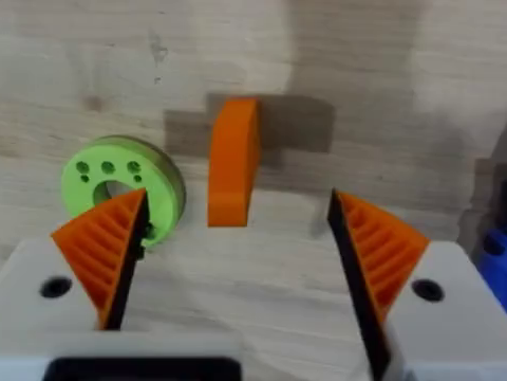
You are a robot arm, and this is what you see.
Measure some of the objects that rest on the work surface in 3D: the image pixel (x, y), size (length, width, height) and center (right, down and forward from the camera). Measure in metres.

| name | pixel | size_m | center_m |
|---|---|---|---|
| orange plastic block | [235, 150] | [0.043, 0.022, 0.089] | [-0.009, -0.023, 0.222] |
| green plastic ring | [131, 162] | [0.088, 0.070, 0.022] | [-0.092, -0.005, 0.280] |

